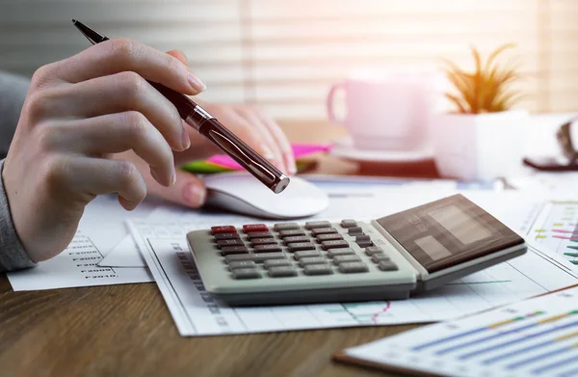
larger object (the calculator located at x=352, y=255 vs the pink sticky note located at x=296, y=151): the calculator
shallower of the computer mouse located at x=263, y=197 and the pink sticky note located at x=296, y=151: the computer mouse
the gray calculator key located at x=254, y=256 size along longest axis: 3.2 cm
